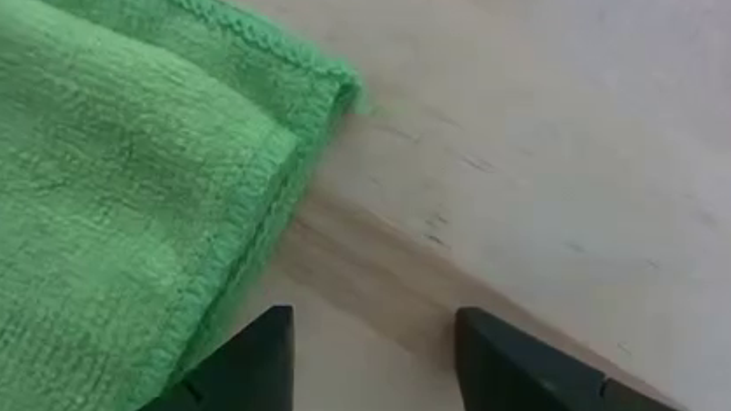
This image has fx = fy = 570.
Input: Is point (x=207, y=44) more than 20 centimeters from where the picture was taken? Return a boolean.
Output: false
Input: How far from the camera would you say point (x=712, y=354) is (cm)? Use a full sentence.
Output: From where the picture was taken, point (x=712, y=354) is about 11.0 centimeters away.
Input: Estimate depth: point (x=595, y=58). [cm] Use a full sentence.
Output: Point (x=595, y=58) sits 10.9 centimeters from the camera.
Input: I'd like the distance from the camera to point (x=147, y=58). [cm] Use a full sentence.
Output: Seen from the camera, point (x=147, y=58) lies at a depth of 10.1 centimeters.
Input: how about point (x=541, y=63), is it farther than 30 centimeters from the camera
Return a boolean.
Output: false
